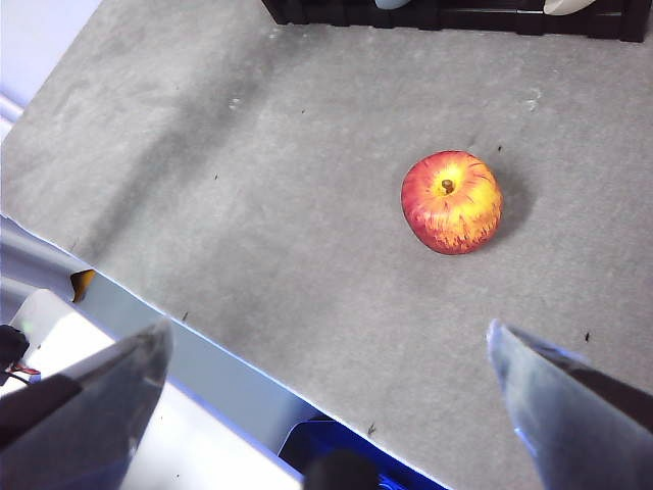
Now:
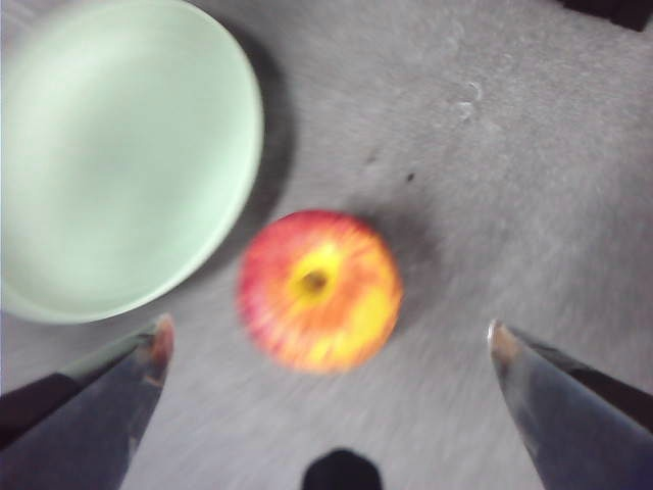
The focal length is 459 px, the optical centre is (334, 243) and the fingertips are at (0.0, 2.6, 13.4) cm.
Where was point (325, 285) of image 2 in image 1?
[453, 187]
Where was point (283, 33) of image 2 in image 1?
[405, 84]
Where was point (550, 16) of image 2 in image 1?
[579, 44]
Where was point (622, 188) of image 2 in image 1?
[644, 130]
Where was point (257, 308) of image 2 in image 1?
[415, 202]
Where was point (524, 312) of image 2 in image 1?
[588, 211]
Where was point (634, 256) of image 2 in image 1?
out of view
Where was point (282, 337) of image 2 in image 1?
[431, 214]
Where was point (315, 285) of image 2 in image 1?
[448, 188]
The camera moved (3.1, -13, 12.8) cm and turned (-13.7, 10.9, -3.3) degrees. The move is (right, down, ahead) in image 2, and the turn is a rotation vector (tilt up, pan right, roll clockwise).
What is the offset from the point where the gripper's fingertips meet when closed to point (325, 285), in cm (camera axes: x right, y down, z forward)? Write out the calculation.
In image 1: (453, 187)
Lens distortion: small
Corrected for the turn = (453, 187) rotated by (13.7, -10.9, 3.3) degrees = (373, 78)
Shift in y = 78 - 285 = -207 px
Pixels from centre = 78 - 243 = -165 px
Depth = (focal length × move down - pixels from centre × move ahead) / shift = (459 × (-13) - (-165) × 12.8) / (-207) = (-5967 - (-2112)) / (-207) = -3855 / (-207) = 18.6 cm
Right of the camera = (x - centre x) × depth / focal length = (325 - 334) × 18.6 / 459 = -0.4 cm
Down from the camera = (y - centre y) × depth / focal length = (285 - 243) × 18.6 / 459 = 1.7 cm
From the fingertips = (right, down, depth) - fingertips = (-0.4, 1.7, 18.6) - (0.0, 2.6, 13.4) = (-0.4, -0.9, 5.2) cm
If I closed now, would that point be between the fingertips? no
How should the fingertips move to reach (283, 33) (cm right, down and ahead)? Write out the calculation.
In image 1: (405, 84)
Lens distortion: small
Corrected for the turn = (405, 84) rotated by (13.7, -10.9, 3.3) degrees = (333, -47)
Shift in y = -47 - 33 = -80 px
Pixels from centre = -47 - 243 = -290 px
Depth = (focal length × move down - pixels from centre × move ahead) / shift = (459 × (-13) - (-290) × 12.8) / (-80) = (-5967 - (-3712)) / (-80) = -2255 / (-80) = 28.2 cm
Right of the camera = (x - centre x) × depth / focal length = (283 - 334) × 28.2 / 459 = -3.1 cm
Down from the camera = (y - centre y) × depth / focal length = (33 - 243) × 28.2 / 459 = -12.9 cm
From the fingertips = (right, down, depth) - fingertips = (-3.1, -12.9, 28.2) - (0.0, 2.6, 13.4) = (-3.1, -15.5, 14.8) cm
If I closed now, would that point be between the fingertips? no
